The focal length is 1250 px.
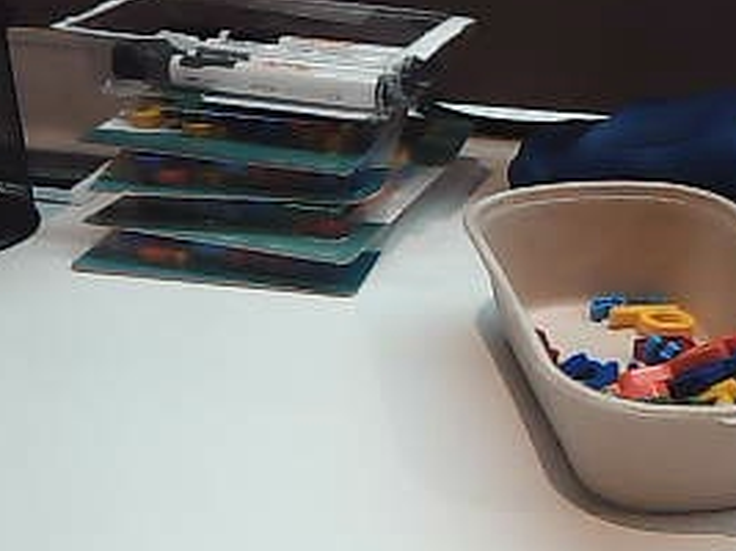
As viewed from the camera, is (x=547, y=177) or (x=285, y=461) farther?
(x=547, y=177)

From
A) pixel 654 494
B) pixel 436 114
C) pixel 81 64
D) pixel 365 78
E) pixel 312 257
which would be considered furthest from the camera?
pixel 81 64

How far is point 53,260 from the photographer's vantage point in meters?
0.586

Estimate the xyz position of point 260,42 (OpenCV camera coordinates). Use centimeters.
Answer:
(-5.2, -11.4, 64.7)

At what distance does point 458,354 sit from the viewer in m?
0.492

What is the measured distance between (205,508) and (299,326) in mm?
132

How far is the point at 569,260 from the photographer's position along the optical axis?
0.522 meters

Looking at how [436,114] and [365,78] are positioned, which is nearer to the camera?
[365,78]

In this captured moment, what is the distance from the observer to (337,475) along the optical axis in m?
0.415

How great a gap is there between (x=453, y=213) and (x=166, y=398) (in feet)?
0.703

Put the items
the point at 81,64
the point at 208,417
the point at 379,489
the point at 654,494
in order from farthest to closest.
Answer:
1. the point at 81,64
2. the point at 208,417
3. the point at 379,489
4. the point at 654,494

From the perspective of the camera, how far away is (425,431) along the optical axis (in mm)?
439

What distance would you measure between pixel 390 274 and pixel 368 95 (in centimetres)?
8.2

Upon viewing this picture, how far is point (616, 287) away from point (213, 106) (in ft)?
0.697

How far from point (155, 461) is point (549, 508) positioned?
0.134 m

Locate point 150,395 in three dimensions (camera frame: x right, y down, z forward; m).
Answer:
(-0.080, 0.044, 0.467)

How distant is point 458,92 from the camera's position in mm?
720

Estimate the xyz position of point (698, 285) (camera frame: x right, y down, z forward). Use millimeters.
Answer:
(135, 3, 505)

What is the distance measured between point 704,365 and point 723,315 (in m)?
0.069

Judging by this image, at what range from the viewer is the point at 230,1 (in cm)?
67.1

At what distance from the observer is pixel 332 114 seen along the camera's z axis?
0.583 meters

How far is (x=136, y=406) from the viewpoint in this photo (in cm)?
46.1

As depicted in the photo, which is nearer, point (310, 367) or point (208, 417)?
point (208, 417)
